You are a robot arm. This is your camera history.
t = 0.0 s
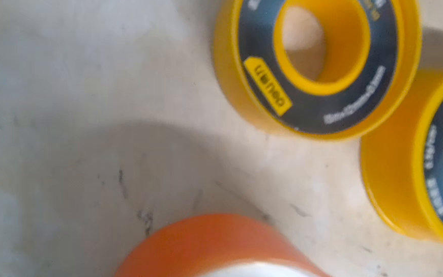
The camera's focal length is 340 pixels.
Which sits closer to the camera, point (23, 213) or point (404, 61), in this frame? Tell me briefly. Point (23, 213) and point (404, 61) differ in depth, and the closer of them is point (23, 213).
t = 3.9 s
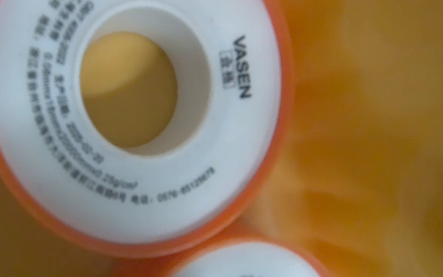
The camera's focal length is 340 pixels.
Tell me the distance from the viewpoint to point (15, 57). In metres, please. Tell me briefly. From the lens, point (15, 57) is about 0.060 m away.
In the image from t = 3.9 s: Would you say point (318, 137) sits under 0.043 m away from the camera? Nope.
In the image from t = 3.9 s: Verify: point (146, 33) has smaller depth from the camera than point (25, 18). Nope.
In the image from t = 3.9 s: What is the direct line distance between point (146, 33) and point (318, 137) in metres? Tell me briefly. Point (318, 137) lies at a distance from point (146, 33) of about 0.054 m.
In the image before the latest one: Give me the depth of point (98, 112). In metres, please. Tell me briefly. Point (98, 112) has a depth from the camera of 0.096 m.
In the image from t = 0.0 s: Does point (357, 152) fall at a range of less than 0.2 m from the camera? Yep.
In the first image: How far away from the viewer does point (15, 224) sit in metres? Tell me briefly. The depth of point (15, 224) is 0.089 m.
